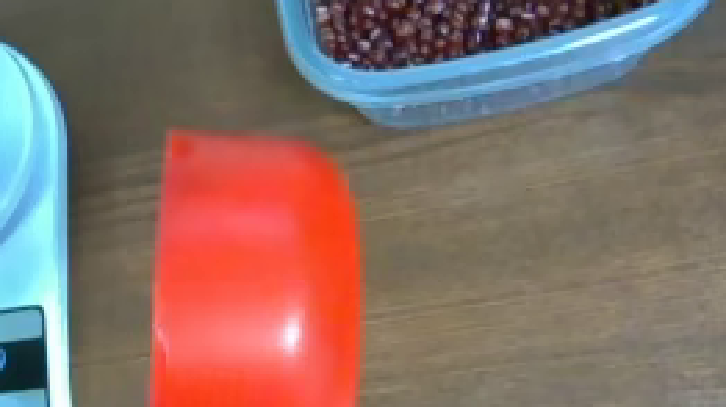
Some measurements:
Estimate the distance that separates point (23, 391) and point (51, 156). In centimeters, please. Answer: 11.6
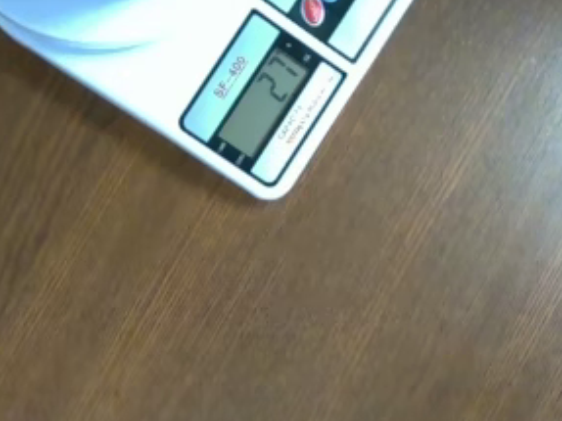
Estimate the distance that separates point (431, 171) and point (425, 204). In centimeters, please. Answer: 1.7
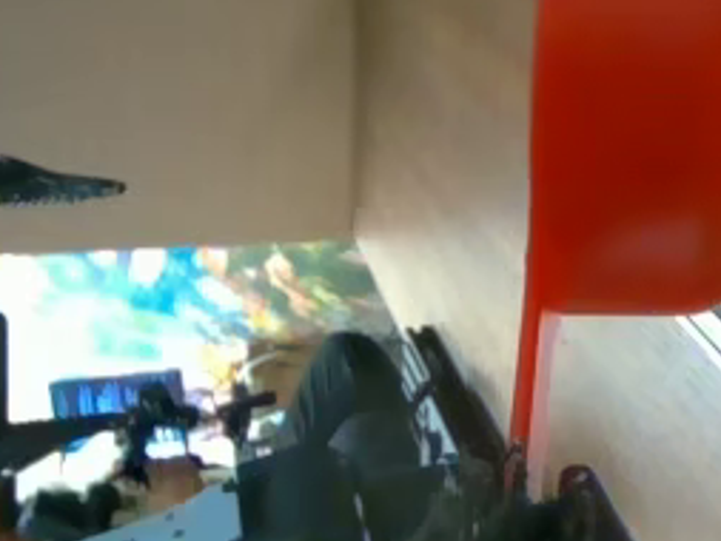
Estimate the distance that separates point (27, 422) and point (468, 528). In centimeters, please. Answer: 36.9
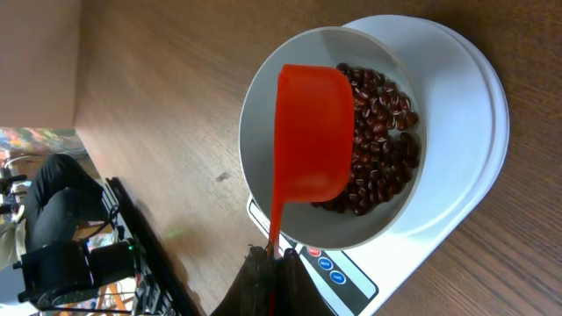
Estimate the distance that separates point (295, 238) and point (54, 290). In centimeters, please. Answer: 40.0
